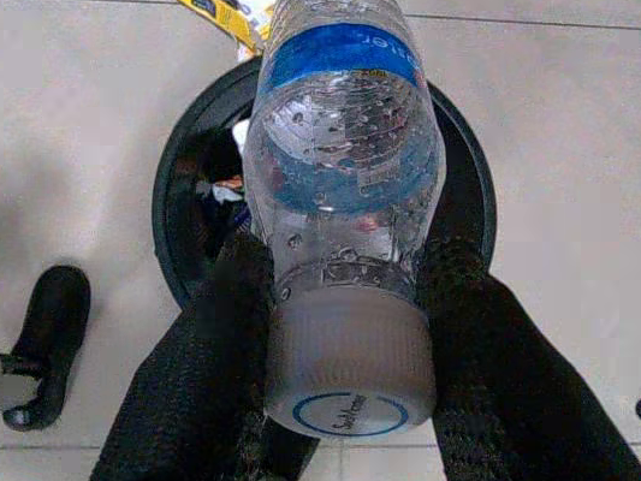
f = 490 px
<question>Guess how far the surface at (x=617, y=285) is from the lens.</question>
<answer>64.5 centimetres</answer>
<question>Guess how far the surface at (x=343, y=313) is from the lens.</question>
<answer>7.7 centimetres</answer>
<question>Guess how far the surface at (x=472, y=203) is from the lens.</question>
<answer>38.1 centimetres</answer>
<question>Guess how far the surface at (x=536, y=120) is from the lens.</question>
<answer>63.9 centimetres</answer>
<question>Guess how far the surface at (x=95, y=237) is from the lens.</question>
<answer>58.1 centimetres</answer>
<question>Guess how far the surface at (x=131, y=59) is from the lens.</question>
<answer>59.2 centimetres</answer>
